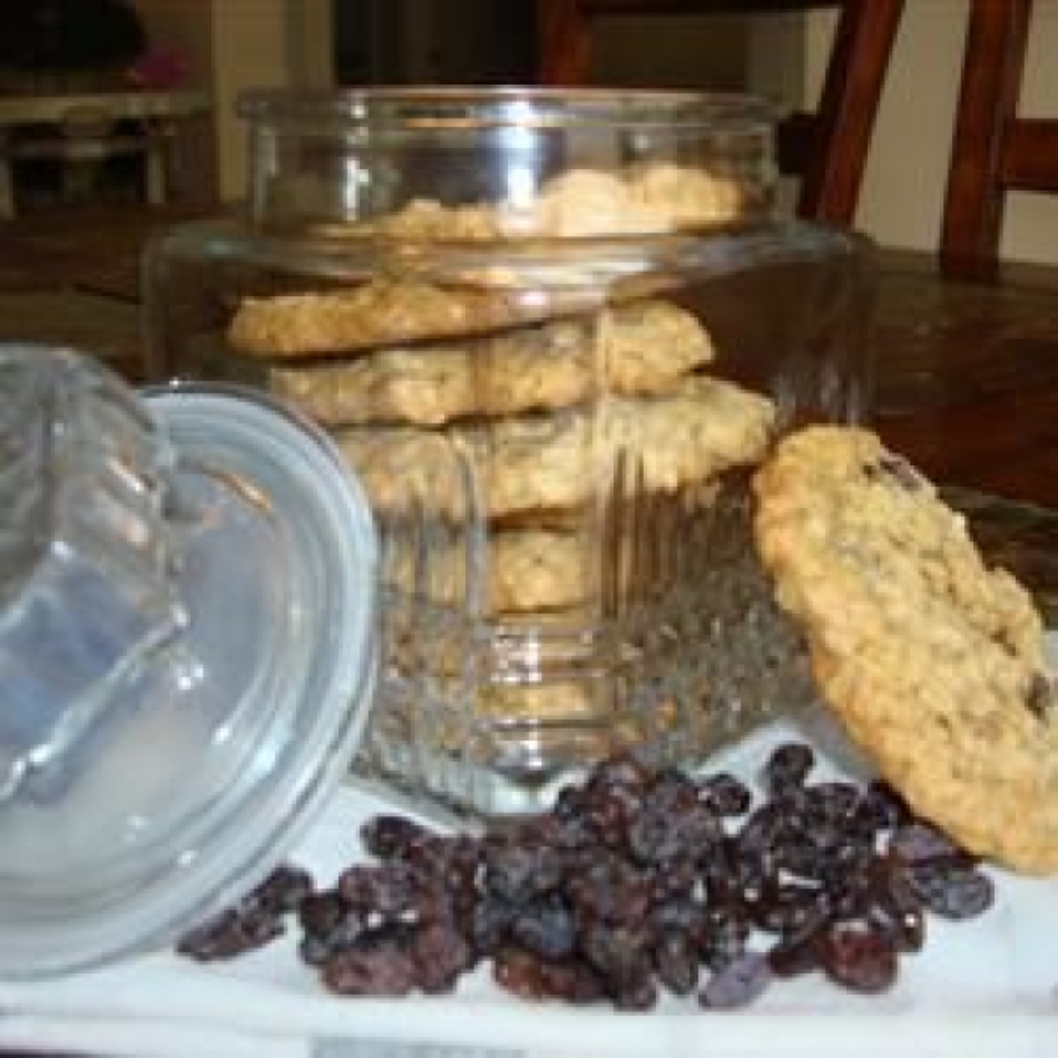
Query: which one closer to camera, the pile of raisin at <630, 891> or the jar rim at <506, 106>?
Result: the pile of raisin
Query: Tell me the distance from the viewpoint to the dark raisin at <951, 887>.
Result: 480 mm
Query: Say whether the glass cookie jar at <536, 401> is located less than 260 mm from the camera that shot this.
Result: no
Query: How far from the camera would you say pixel <554, 464> is?
Result: 527 mm
